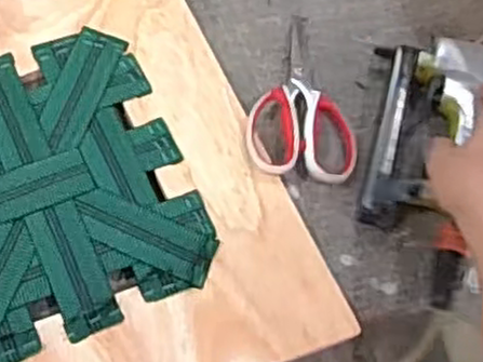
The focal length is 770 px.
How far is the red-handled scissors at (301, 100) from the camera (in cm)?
72.7
